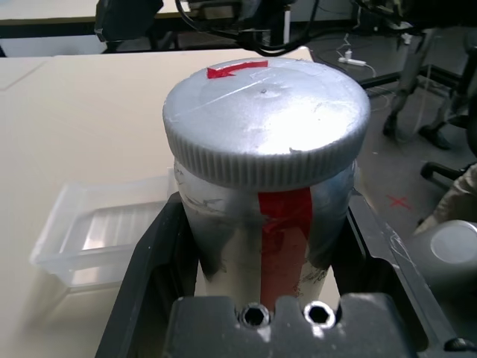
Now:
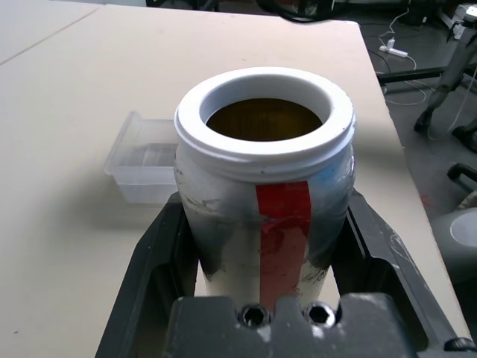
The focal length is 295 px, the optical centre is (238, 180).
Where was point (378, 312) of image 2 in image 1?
on the gripper
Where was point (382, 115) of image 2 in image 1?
hidden
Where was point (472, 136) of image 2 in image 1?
[437, 134]
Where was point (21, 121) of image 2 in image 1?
out of view
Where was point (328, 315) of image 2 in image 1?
on the gripper
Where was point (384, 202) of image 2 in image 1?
hidden
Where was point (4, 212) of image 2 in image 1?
out of view
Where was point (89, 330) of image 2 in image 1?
out of view
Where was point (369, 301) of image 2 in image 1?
on the gripper
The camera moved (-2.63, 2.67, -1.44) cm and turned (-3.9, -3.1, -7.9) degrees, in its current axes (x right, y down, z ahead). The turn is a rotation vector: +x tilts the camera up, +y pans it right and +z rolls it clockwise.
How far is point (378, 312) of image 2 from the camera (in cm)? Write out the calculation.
In image 1: it moves with the camera, so can't triangulate
Depth by eye ≈ 6.0 cm
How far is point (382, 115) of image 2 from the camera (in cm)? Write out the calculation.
In image 1: hidden, so can't triangulate
Depth by eye ≈ 37.6 cm
